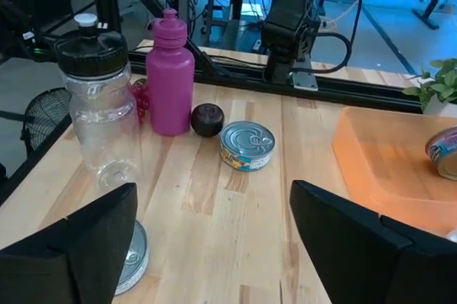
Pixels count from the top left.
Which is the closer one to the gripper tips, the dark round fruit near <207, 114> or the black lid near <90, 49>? the black lid
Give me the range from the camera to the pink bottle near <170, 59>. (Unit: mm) 389 mm
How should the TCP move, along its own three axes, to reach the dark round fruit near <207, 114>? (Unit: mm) 11 mm right, 49 mm down, 346 mm forward
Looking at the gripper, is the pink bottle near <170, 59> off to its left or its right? left
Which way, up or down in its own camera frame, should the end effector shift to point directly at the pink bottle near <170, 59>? up
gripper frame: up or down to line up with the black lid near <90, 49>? up
